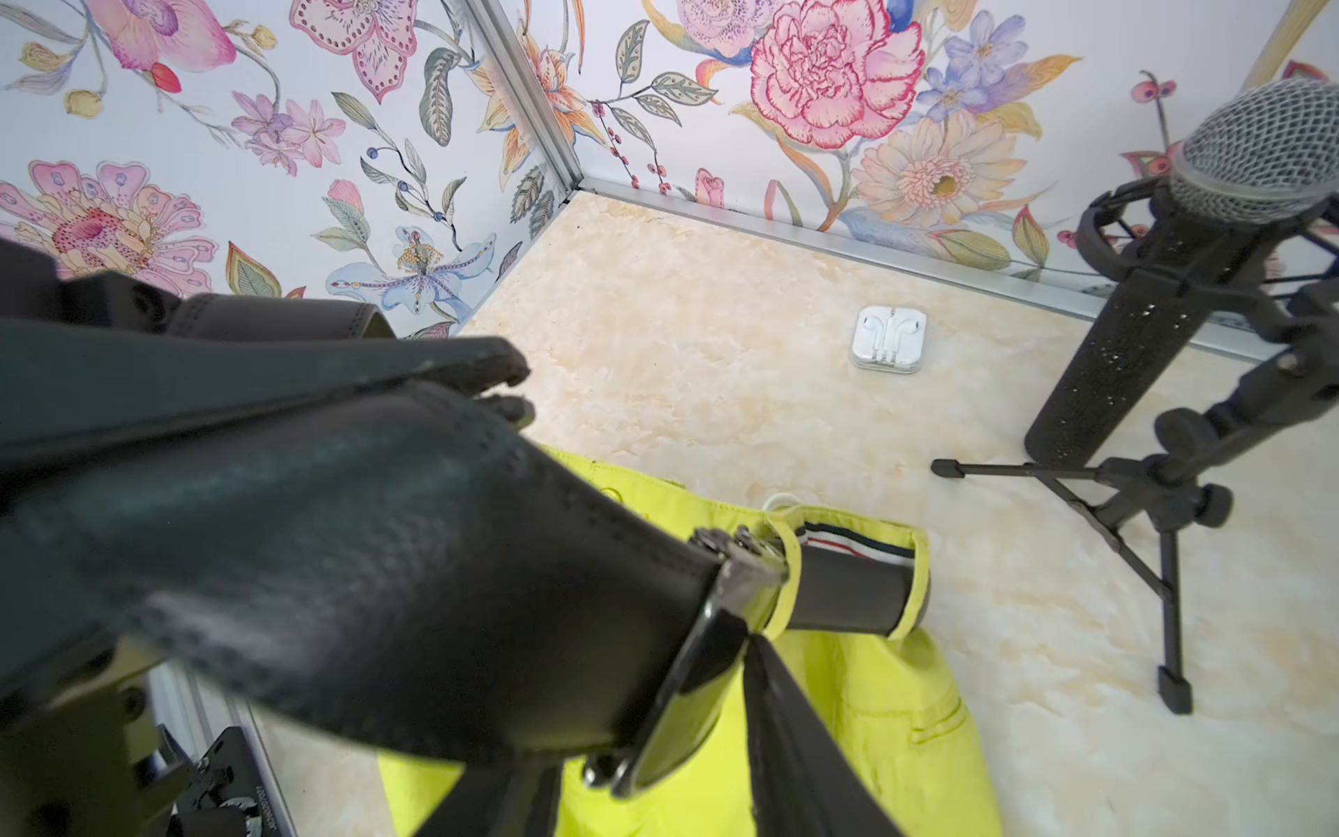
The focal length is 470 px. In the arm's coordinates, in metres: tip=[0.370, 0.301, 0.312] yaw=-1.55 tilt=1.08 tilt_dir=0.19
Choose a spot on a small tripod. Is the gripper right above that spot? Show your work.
Small tripod: at (1167, 500)
Going straight down, the gripper lands at: (785, 721)
Offset right in the image: about 0.218 m
Offset up in the image: about 0.088 m
Image right, in the arm's axes = (cos(yaw), sin(yaw)) = (cos(-1.55), sin(-1.55)) = (0.021, -1.000)
Image up, in the arm's axes = (-sin(yaw), cos(yaw)) = (1.000, 0.021)
Move = offset right * image right + offset up * image up = 0.218 * (0.021, -1.000) + 0.088 * (1.000, 0.021) = (0.093, -0.216) m
Target = tip + move = (0.370, 0.301) + (0.093, -0.216) = (0.463, 0.085) m
Distance to move = sqrt(0.093^2 + (-0.216)^2) = 0.235 m
Lined up (within 0.02 m)? 0.235 >= 0.02, so no
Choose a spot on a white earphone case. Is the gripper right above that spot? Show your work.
White earphone case: at (888, 339)
Going straight down, the gripper lands at: (785, 721)
Offset right in the image: about 0.132 m
Offset up in the image: about 0.270 m
Image right, in the arm's axes = (cos(yaw), sin(yaw)) = (cos(-1.55), sin(-1.55)) = (0.021, -1.000)
Image up, in the arm's axes = (-sin(yaw), cos(yaw)) = (1.000, 0.021)
Move = offset right * image right + offset up * image up = 0.132 * (0.021, -1.000) + 0.270 * (1.000, 0.021) = (0.273, -0.126) m
Target = tip + move = (0.370, 0.301) + (0.273, -0.126) = (0.643, 0.175) m
Distance to move = sqrt(0.273^2 + (-0.126)^2) = 0.301 m
Lined up (within 0.02 m)? 0.301 >= 0.02, so no
